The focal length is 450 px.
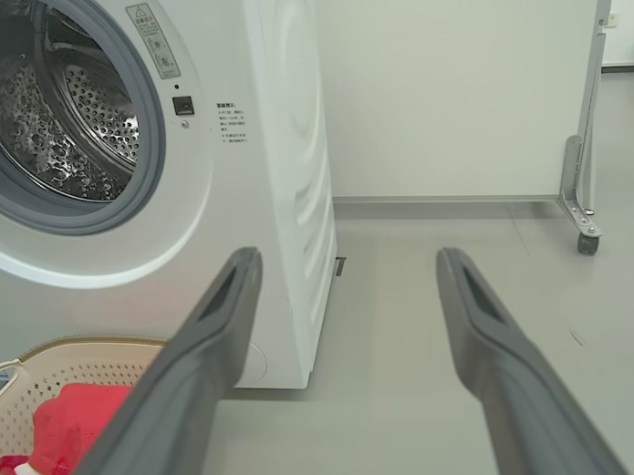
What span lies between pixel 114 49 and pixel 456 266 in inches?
20.34

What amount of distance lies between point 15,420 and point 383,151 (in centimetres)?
91.7

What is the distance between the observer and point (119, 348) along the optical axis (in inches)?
26.42

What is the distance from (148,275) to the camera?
622mm

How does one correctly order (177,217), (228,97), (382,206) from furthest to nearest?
(382,206) → (177,217) → (228,97)

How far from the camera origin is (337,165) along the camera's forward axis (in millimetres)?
1171

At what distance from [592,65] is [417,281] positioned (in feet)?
2.035

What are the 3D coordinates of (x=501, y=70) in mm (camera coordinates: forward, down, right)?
(1013, -381, 417)

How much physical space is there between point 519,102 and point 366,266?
0.525 m

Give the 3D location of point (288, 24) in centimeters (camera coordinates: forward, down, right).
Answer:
(64.3, -30.3, -4.1)

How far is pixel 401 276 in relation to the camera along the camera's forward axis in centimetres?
102.2

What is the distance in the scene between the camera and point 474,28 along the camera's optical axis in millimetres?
984

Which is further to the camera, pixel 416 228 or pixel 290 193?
pixel 416 228

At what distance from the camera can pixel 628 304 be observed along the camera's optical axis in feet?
2.756

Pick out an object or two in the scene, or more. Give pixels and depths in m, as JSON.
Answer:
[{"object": "white partition", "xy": [460, 46], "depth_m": 1.005}, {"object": "caster", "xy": [588, 244], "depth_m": 0.997}]

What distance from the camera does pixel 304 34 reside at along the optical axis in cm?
75.3

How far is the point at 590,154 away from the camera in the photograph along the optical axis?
1.070 metres

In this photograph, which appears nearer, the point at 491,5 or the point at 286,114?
the point at 286,114
